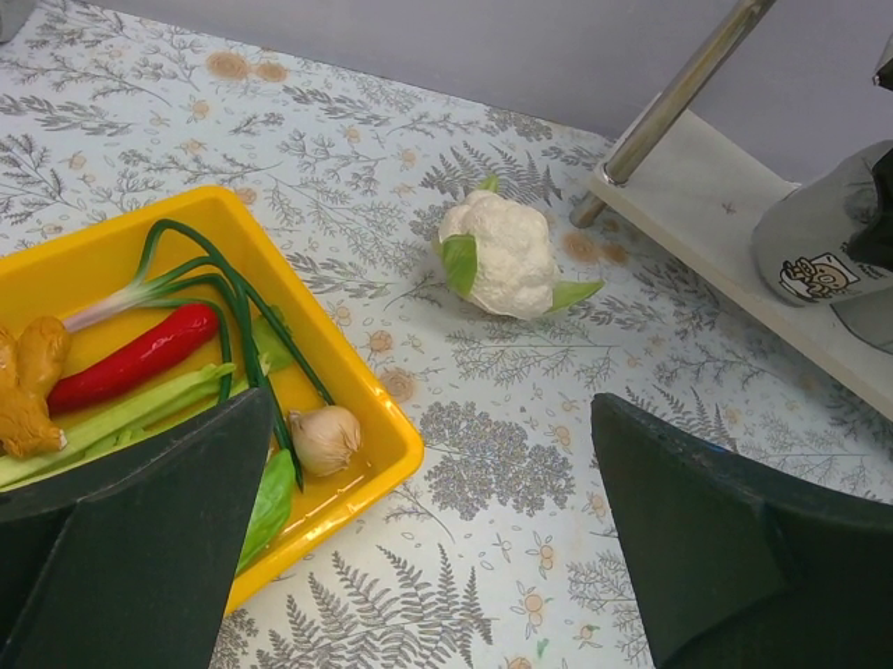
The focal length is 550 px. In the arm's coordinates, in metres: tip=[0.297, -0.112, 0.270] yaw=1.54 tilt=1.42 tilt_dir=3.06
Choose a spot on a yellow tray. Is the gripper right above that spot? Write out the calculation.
Yellow tray: pixel (57, 278)
Where the gripper would land: (327, 535)
Gap right in the image ~ -0.183 m
Gap up in the image ~ 0.145 m
Image right, in the arm's axes = (cos(yaw), sin(yaw)) = (cos(1.54), sin(1.54)) = (0.031, 1.000)
Image up, in the arm's axes = (-sin(yaw), cos(yaw)) = (-1.000, 0.031)
Move = gap right * image right + gap up * image up = -0.183 * (0.031, 1.000) + 0.145 * (-1.000, 0.031) = (-0.151, -0.179) m
Target = tip + move = (0.297, -0.112) + (-0.151, -0.179) = (0.146, -0.291) m
Distance to move = sqrt((-0.151)**2 + (-0.179)**2) = 0.234 m
Lined up (within 0.02 m)? 0.234 >= 0.02, so no
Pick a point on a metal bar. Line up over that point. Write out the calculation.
Metal bar: pixel (715, 49)
Where the gripper would land: (327, 535)
Gap right in the image ~ 0.222 m
Gap up in the image ~ 0.322 m
Image right, in the arm's axes = (cos(yaw), sin(yaw)) = (cos(1.54), sin(1.54)) = (0.031, 1.000)
Image up, in the arm's axes = (-sin(yaw), cos(yaw)) = (-1.000, 0.031)
Move = gap right * image right + gap up * image up = 0.222 * (0.031, 1.000) + 0.322 * (-1.000, 0.031) = (-0.315, 0.232) m
Target = tip + move = (0.297, -0.112) + (-0.315, 0.232) = (-0.018, 0.120) m
Distance to move = sqrt((-0.315)**2 + 0.232**2) = 0.391 m
Lined up to begin with (within 0.02 m)? 0.391 >= 0.02, so no
